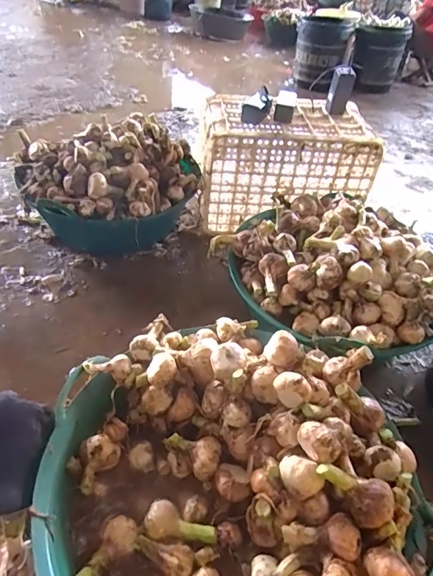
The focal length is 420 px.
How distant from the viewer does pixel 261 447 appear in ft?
2.005

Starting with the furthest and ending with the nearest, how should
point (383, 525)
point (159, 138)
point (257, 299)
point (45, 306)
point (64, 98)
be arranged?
1. point (64, 98)
2. point (159, 138)
3. point (45, 306)
4. point (257, 299)
5. point (383, 525)

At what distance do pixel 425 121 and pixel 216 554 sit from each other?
264.6cm

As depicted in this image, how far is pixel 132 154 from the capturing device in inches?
44.80

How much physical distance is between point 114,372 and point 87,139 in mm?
747

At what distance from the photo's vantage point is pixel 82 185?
110.2 centimetres

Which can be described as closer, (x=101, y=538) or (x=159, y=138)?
(x=101, y=538)

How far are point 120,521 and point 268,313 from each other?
18.81 inches

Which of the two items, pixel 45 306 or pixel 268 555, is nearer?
pixel 268 555

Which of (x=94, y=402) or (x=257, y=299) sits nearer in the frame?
(x=94, y=402)

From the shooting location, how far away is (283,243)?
93.8 centimetres

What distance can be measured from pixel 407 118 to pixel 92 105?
1850 mm

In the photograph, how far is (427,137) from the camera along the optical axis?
229.9 centimetres

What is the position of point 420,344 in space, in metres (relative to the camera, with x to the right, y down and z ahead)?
(0.407, 0.113, 0.832)

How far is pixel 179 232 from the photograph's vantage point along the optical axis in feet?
4.382

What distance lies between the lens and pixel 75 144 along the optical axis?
3.620ft

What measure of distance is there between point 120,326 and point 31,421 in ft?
1.467

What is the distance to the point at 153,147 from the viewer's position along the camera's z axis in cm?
117.3

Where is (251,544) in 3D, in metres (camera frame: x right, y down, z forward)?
(0.049, 0.365, 0.592)

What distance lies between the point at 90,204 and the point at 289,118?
24.06 inches

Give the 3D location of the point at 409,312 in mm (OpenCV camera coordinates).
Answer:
(386, 49, 835)

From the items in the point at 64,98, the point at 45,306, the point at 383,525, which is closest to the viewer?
the point at 383,525

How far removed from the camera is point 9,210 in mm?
1376
